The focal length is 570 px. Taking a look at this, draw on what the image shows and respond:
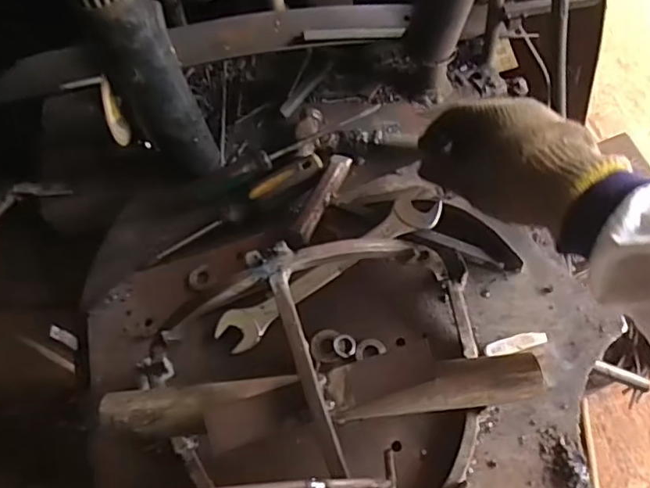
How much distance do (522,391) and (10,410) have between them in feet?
4.06

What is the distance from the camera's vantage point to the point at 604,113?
1446 mm

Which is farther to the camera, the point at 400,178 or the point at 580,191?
the point at 400,178

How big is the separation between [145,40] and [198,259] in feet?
0.63

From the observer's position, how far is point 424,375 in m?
0.35

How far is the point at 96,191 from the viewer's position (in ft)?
1.99

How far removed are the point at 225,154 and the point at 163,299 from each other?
6.39 inches

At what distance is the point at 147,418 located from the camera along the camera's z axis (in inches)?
14.62

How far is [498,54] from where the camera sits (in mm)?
723

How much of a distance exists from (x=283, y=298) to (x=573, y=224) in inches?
7.60

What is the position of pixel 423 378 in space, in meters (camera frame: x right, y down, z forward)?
(0.062, 0.084, 0.355)

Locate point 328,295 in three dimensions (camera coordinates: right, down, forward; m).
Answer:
(0.003, 0.043, 0.477)

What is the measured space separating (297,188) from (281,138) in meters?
0.08

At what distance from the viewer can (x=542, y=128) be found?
15.03 inches

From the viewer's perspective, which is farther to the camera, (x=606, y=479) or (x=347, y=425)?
(x=606, y=479)

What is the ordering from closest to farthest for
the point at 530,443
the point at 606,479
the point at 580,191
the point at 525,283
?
the point at 580,191 < the point at 530,443 < the point at 525,283 < the point at 606,479

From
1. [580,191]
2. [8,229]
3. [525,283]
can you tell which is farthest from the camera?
[8,229]

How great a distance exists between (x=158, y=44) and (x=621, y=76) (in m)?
1.40

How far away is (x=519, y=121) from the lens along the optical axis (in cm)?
38.7

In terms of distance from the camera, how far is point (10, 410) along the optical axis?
1.26 metres

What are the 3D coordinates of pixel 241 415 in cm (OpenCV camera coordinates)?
(-5.2, 10.6, 35.3)

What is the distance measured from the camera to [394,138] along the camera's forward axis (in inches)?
21.32

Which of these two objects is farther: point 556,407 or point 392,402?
point 556,407
